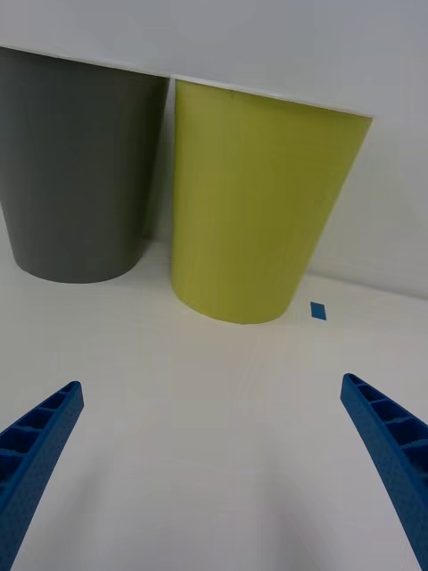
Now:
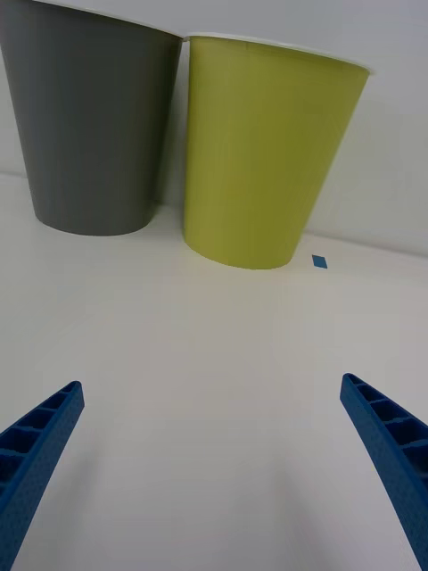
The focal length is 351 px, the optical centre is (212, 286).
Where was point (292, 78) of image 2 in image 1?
[283, 130]
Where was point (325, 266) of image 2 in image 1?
[323, 317]
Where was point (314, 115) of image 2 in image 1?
[308, 167]
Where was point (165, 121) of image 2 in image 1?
[152, 163]
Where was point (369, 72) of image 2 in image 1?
[370, 120]
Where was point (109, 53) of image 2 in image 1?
[86, 100]
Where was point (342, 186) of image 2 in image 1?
[345, 227]
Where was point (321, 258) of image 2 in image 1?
[320, 306]
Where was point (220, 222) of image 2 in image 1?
[208, 274]
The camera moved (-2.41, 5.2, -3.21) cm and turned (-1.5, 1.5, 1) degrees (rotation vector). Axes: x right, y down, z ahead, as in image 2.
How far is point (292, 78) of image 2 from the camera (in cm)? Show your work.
Match in image 1: (283, 130)
Lens distortion: small
Without the rotation = (283, 130) rotated by (1.5, -1.5, -1) degrees = (271, 119)
Parallax in y = 119 - 78 = 41 px
Pixels from centre = 119 - 286 = -167 px
Depth = (focal length · move down - pixels from centre · move ahead) / parallax = (351 · 5.2 - (-167) · (-3.21)) / 41 = (1825.2 - 536.07) / 41 = 1289.13 / 41 = 31.4 cm
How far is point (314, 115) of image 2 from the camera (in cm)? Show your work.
Match in image 1: (308, 167)
Lens distortion: small
Without the rotation = (308, 167) rotated by (1.5, -1.5, -1) degrees = (297, 156)
Parallax in y = 156 - 115 = 41 px
Pixels from centre = 156 - 286 = -130 px
Depth = (focal length · move down - pixels from centre · move ahead) / parallax = (351 · 5.2 - (-130) · (-3.21)) / 41 = (1825.2 - 417.3) / 41 = 1407.9 / 41 = 34.3 cm
